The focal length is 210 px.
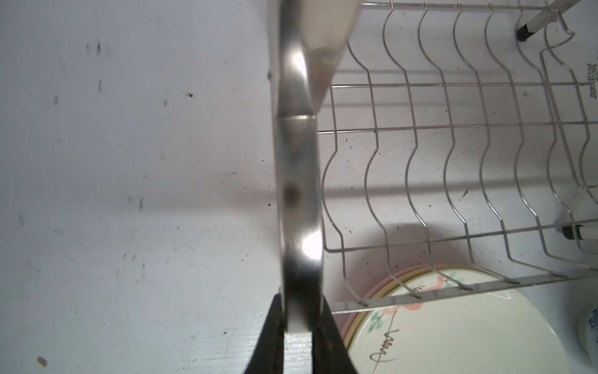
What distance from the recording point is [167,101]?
21.1 centimetres

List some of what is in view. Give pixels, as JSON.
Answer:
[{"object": "curved chrome side handle", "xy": [298, 162]}]

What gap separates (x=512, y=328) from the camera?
17.8 centimetres

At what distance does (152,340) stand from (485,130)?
0.387m

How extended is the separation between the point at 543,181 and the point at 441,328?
0.656 feet

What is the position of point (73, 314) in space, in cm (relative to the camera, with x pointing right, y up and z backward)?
(-19.3, -10.7, -18.1)

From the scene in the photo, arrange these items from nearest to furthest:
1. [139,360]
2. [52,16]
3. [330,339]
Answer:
[330,339], [139,360], [52,16]

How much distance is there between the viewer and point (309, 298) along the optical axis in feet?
0.210

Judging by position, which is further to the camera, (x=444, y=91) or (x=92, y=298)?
(x=444, y=91)

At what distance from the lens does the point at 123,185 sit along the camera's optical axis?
0.197m

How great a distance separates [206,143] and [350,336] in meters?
0.205

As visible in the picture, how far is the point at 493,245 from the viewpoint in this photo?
22.2cm

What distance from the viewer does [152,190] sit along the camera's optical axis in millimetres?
199

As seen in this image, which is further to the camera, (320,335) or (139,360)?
(139,360)

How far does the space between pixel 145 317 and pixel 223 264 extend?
0.252ft

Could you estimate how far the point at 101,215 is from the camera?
0.192m

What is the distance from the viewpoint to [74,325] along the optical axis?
17.9 centimetres

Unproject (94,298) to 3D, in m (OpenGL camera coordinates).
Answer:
(-0.178, -0.095, -0.184)
